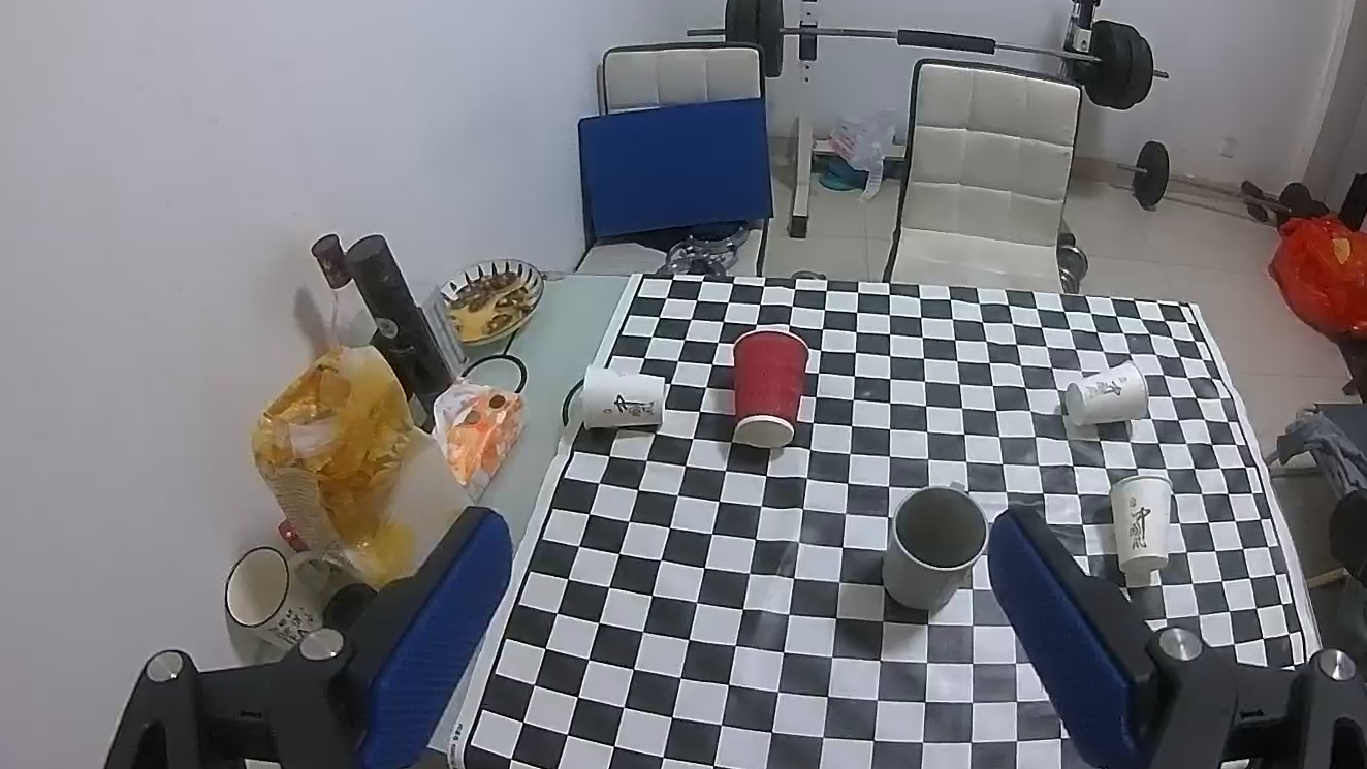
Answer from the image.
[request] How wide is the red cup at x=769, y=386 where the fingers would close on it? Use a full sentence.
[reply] A gripper closing on the red cup at x=769, y=386 needs an opening of about 3.0 inches.
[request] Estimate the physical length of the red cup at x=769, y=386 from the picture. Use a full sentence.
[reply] The physical length of the red cup at x=769, y=386 comes to roughly 5.3 inches.
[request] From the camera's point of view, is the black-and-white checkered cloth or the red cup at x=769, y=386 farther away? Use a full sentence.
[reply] For the red cup at x=769, y=386 versus the black-and-white checkered cloth, the deeper object is the red cup.
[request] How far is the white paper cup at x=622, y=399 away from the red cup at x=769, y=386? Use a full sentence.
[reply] The white paper cup at x=622, y=399 and the red cup at x=769, y=386 are 6.5 inches apart.
